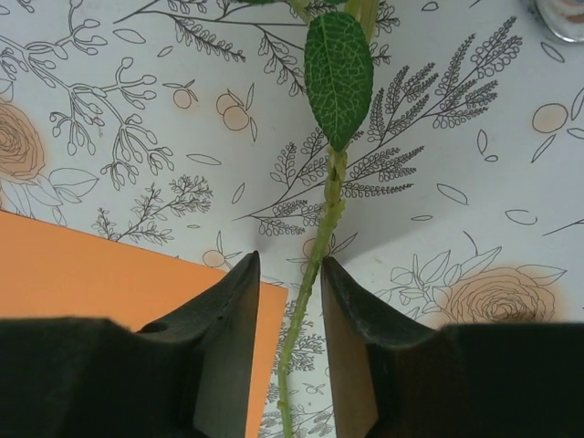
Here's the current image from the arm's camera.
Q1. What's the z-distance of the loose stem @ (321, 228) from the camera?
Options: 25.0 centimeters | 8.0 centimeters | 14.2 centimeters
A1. 14.2 centimeters

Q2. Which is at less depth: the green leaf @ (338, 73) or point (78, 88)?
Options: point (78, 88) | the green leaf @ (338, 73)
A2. the green leaf @ (338, 73)

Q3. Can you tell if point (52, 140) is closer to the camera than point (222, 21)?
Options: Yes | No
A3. No

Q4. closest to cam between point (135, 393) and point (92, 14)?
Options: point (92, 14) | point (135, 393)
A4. point (135, 393)

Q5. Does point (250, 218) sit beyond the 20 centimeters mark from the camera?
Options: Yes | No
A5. No

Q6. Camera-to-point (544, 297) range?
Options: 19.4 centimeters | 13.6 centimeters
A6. 13.6 centimeters

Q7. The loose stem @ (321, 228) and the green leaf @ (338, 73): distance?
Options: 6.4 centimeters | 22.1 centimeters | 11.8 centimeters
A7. 6.4 centimeters

